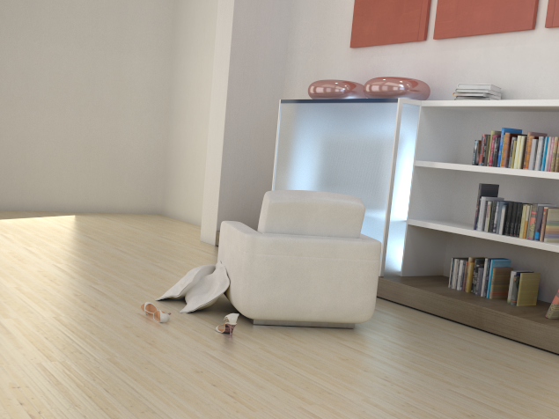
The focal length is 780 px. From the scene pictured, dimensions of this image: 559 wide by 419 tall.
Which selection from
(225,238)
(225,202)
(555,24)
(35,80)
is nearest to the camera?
(225,238)

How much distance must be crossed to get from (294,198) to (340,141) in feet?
6.58

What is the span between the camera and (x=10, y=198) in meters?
10.1

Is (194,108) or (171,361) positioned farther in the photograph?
(194,108)

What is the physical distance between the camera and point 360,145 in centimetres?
649

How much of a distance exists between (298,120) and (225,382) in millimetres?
3971

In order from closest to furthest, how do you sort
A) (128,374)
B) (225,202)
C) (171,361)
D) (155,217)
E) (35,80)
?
(128,374) → (171,361) → (225,202) → (35,80) → (155,217)

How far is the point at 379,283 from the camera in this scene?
619 cm

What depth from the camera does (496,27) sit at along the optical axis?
6.20 meters

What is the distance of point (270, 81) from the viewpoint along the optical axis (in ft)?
28.1

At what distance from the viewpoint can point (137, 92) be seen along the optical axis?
10928 millimetres

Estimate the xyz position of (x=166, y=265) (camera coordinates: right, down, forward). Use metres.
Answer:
(-1.00, 0.49, 6.84)

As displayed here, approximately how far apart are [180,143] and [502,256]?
5.76 m

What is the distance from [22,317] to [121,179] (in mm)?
6573

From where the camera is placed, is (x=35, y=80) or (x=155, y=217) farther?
(x=155, y=217)

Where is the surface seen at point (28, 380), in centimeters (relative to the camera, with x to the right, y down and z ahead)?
(-112, 76, 337)

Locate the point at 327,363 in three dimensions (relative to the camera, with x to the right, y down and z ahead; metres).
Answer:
(0.25, 0.82, 4.14)

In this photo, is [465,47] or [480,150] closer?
[480,150]

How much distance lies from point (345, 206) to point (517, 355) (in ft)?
4.44

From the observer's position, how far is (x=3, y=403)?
3056mm

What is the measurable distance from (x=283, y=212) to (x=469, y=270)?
5.80ft

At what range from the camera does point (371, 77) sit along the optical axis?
24.5 feet

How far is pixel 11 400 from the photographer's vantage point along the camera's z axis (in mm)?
3106
